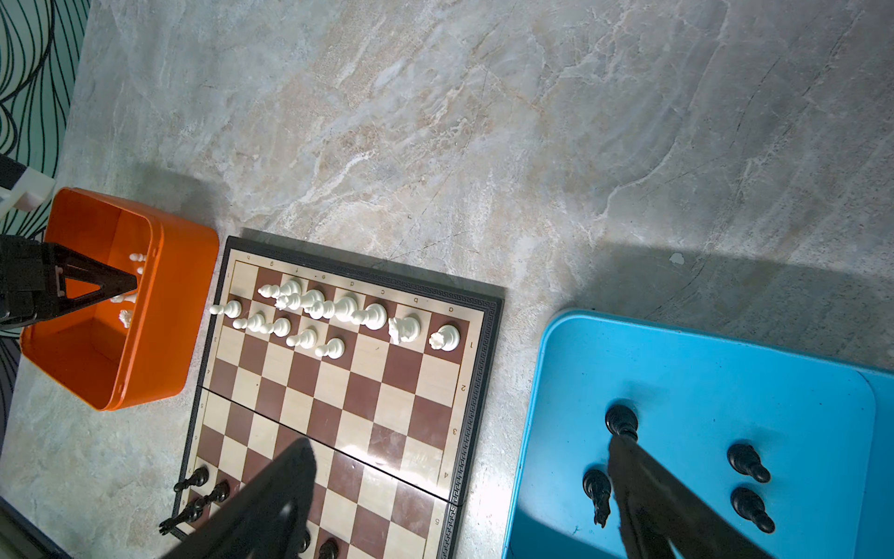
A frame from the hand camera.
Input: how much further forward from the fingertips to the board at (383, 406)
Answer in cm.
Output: ~12.3 centimeters
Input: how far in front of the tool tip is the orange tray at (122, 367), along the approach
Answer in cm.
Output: ~16.9 centimeters
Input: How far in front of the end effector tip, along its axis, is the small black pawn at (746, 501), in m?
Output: ~0.046 meters
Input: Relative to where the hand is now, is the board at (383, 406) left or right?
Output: Left
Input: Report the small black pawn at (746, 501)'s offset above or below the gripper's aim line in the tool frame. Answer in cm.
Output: 10.8 centimeters down
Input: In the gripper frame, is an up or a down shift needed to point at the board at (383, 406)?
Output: Down
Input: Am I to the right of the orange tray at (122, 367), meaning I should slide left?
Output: Yes
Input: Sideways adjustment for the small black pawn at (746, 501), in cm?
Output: 17.1 centimeters right
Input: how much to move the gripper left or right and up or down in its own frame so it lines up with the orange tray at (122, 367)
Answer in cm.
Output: 31.2 centimeters left / 11.7 centimeters down
